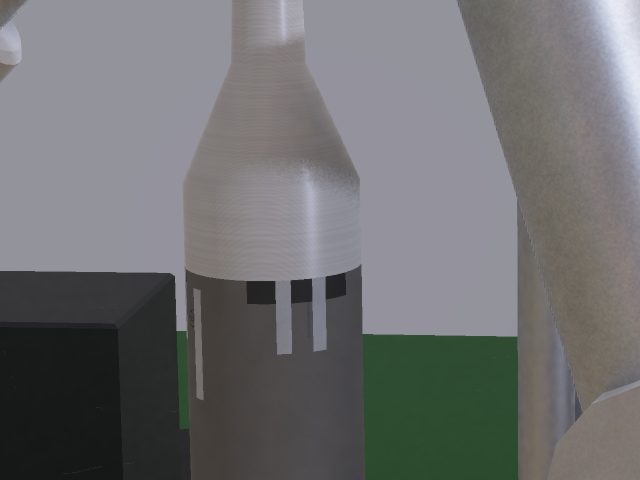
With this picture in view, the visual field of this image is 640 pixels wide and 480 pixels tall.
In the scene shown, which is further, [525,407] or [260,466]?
[260,466]

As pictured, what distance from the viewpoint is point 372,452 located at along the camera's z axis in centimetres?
455.9

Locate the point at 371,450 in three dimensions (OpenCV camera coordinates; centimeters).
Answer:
(10.0, 40.9, 457.3)

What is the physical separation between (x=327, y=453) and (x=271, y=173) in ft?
0.402

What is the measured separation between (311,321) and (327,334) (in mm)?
10

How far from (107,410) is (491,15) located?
1480 millimetres

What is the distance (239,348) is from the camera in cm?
98.2

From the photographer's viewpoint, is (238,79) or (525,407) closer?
(525,407)

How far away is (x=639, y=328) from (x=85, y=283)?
1.641 metres

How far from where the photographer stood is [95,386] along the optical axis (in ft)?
6.794

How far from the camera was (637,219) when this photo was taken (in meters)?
0.622

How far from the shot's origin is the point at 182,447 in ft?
9.899

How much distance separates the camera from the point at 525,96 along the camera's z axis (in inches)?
24.67

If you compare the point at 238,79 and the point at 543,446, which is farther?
the point at 238,79

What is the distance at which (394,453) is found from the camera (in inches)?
179.10

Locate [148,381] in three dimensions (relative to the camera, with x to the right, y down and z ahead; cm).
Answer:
(-15.9, 13.1, 217.6)

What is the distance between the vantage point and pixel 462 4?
0.637 meters

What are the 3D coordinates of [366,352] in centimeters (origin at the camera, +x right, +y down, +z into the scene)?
(10.7, 25.8, 538.7)

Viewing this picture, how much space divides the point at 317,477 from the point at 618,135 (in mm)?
402

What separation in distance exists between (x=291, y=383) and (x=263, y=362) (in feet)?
0.049

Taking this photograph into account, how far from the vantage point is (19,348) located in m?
2.075
